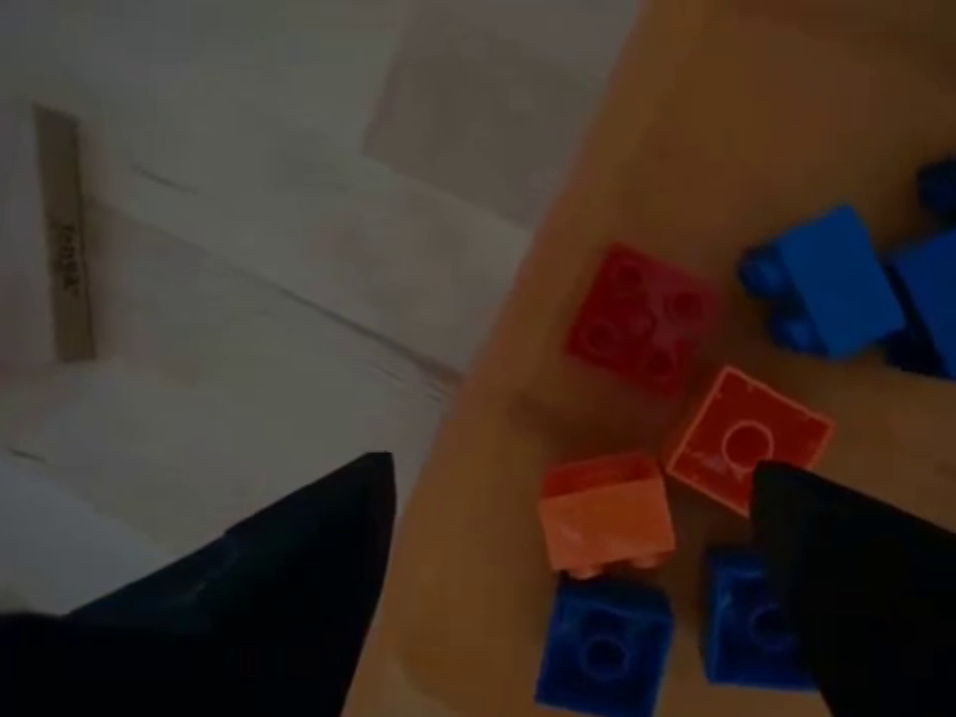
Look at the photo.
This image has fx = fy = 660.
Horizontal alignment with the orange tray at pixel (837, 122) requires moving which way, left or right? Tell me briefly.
Right, no doubt.

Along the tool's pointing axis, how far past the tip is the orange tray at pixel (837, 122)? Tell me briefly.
Around 9.6 cm forward.

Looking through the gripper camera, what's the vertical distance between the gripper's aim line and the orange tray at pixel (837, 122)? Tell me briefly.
Looks like 5.5 cm up.

